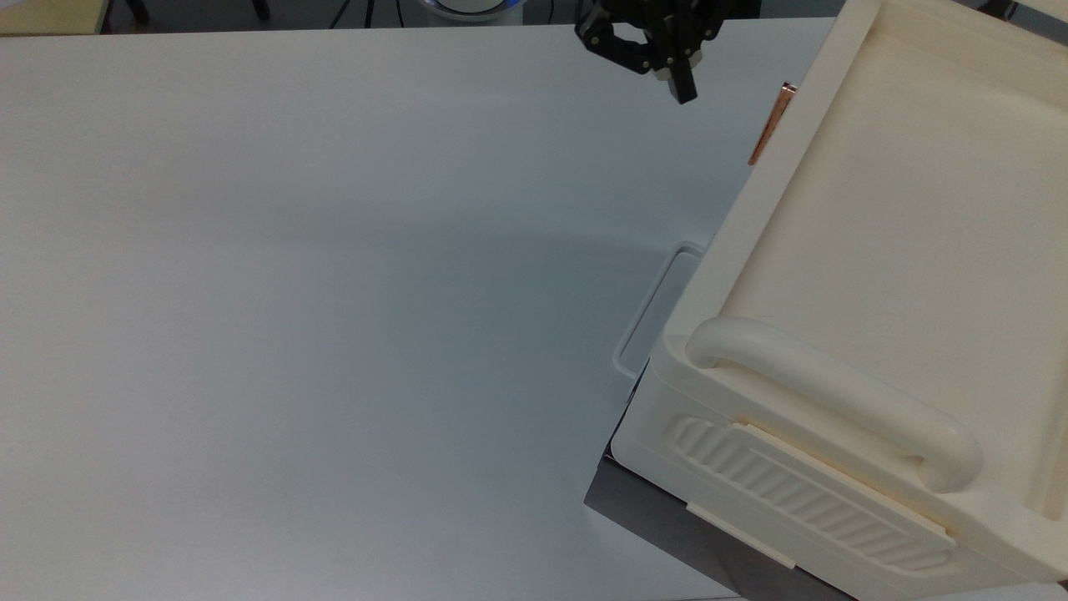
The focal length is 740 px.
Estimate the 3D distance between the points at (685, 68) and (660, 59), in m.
0.03
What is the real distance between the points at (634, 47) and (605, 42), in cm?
4.0
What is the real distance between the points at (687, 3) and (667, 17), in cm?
1.6
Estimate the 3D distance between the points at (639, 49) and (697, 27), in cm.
4.5
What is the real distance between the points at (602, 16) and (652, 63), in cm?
5.8
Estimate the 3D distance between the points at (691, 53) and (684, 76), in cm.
2.0
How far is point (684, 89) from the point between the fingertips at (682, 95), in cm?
1.2
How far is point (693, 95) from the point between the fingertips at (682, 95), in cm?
1.3
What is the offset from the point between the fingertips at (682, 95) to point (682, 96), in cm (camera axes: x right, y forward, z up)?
-0.2, -1.2, -0.4
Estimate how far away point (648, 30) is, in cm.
53.0
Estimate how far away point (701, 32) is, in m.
0.55
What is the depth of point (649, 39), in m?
0.54
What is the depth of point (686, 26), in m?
0.54
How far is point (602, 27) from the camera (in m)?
0.53
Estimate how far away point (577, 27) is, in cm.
54.1
